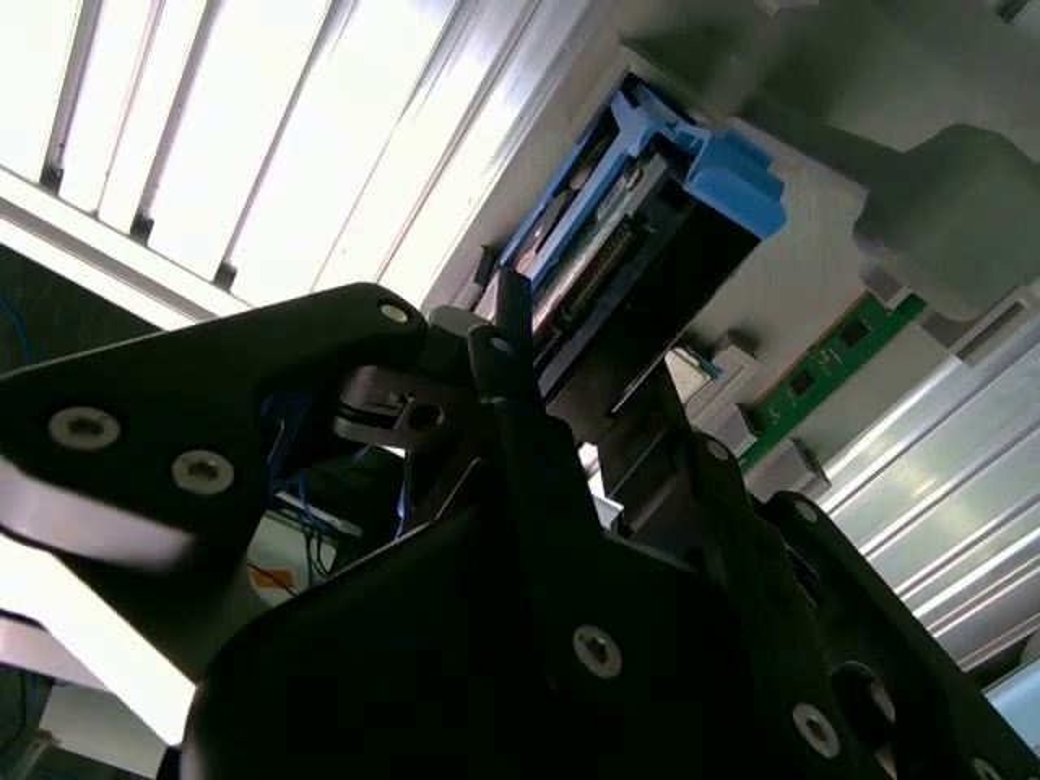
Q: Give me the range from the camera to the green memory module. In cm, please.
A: Roughly 25.9 centimeters from the viewpoint.
